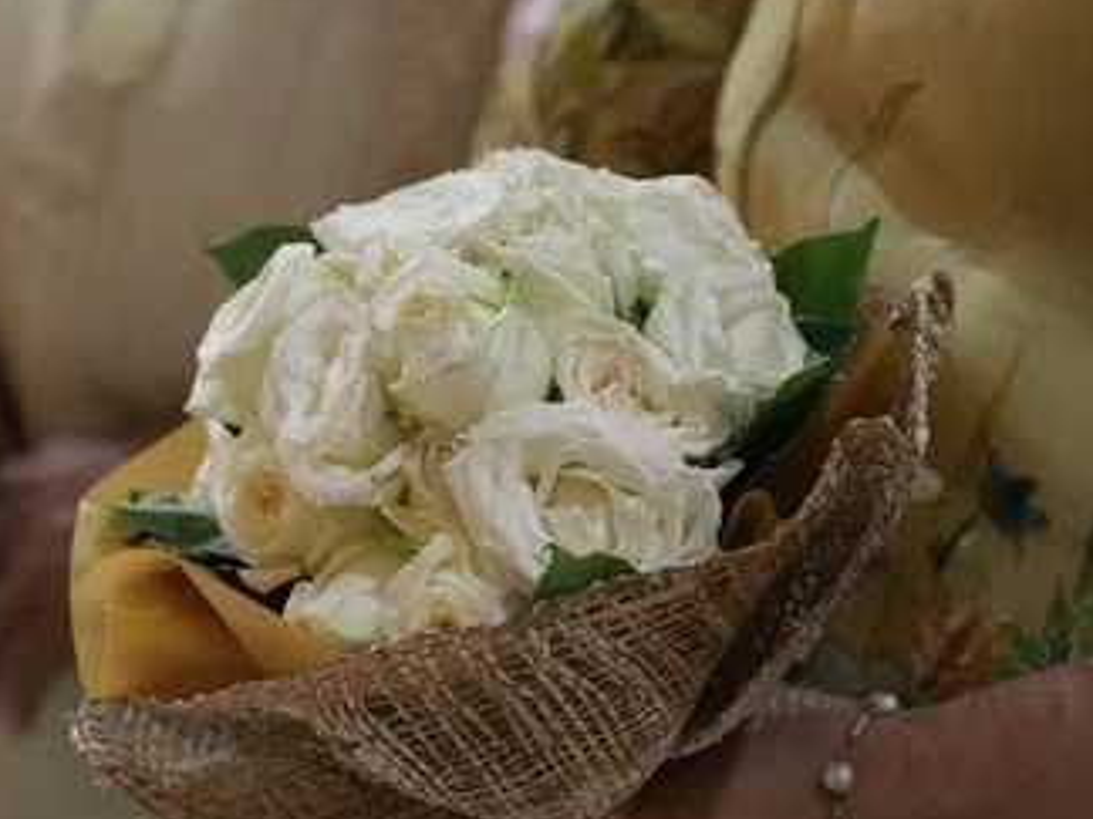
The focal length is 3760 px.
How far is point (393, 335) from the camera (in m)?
0.901
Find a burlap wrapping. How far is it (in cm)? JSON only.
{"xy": [514, 709], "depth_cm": 88.9}
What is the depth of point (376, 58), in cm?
130.3
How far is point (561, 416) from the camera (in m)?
0.893
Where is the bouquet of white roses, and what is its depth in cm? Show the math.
Pixel: (480, 530)
Edges: (136, 793), (872, 234)
Apparent span = √((872 − 136)² + (793 − 234)²) = 924 px
Physical span ≈ 22.5 cm
Distance from the camera = focal length × physical span / apparent span = 3760 × 22.5 / 924 = 91.6 cm
